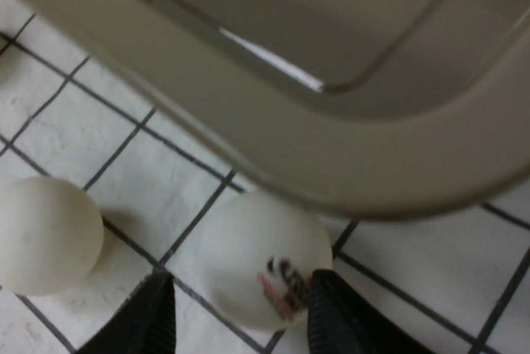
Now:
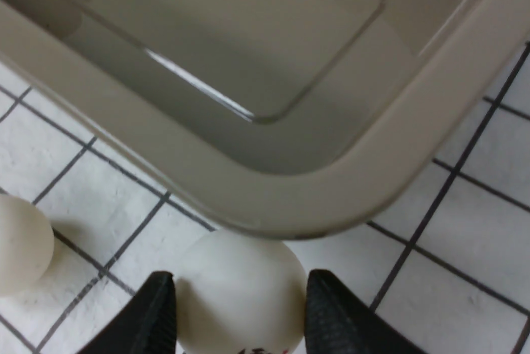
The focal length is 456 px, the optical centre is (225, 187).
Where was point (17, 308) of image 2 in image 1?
[64, 308]
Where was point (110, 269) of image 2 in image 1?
[166, 265]
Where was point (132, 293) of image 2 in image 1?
[193, 293]
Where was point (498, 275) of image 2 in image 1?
out of view
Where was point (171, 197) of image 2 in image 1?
[234, 178]
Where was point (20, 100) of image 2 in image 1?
[71, 77]
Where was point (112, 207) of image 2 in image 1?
[169, 193]
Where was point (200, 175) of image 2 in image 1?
[283, 120]
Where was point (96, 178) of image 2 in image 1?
[151, 160]
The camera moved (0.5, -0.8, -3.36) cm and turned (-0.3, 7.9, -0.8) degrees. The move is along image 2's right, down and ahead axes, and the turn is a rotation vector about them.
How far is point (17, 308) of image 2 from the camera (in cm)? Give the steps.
Same point in image 1: (64, 308)
Lens distortion: small
Corrected for the turn = (64, 308) rotated by (0.3, -7.9, 0.8) degrees = (-12, 310)
Disparity in x = -12 - 17 = -29 px
Pixels from centre = -12 - 225 = -237 px
Depth = (focal length · move right - pixels from centre · move ahead) / disparity = (456 · 0.5 - (-237) · (-3.36)) / (-29) = (228 - 796.32) / (-29) = -568.32 / (-29) = 19.6 cm
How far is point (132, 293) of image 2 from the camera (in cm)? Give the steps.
Same point in image 1: (193, 293)
Lens distortion: small
Corrected for the turn = (193, 293) rotated by (0.3, -7.9, 0.8) degrees = (127, 292)
Disparity in x = 127 - 132 = -5 px, too small to triangulate
Estimated depth ≈ 18.7 cm
